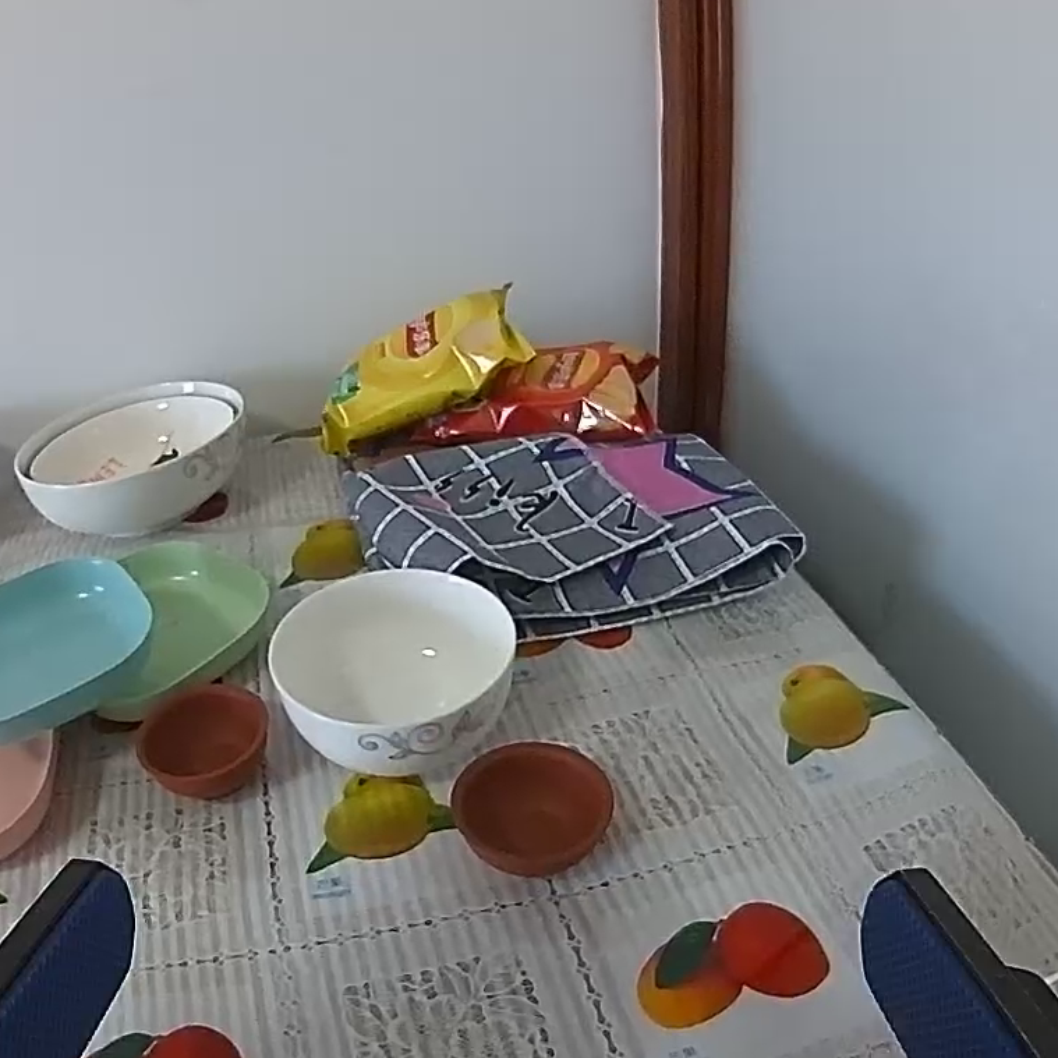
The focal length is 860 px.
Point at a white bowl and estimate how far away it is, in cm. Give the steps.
Location: (393, 665)
Edge pixels: (268, 672), (509, 672)
Apparent size = 509 - 268 = 241 px
Actual size ≈ 12.0 cm
Distance = focal length * actual size / apparent size = 860 * 12.0 / 241 = 42.8 cm
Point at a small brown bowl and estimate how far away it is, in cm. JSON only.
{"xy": [533, 805], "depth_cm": 38.6}
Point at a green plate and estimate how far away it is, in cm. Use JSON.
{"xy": [207, 602], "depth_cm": 55.2}
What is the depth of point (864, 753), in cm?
42.6
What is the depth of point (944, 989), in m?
0.08
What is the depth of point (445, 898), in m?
0.37
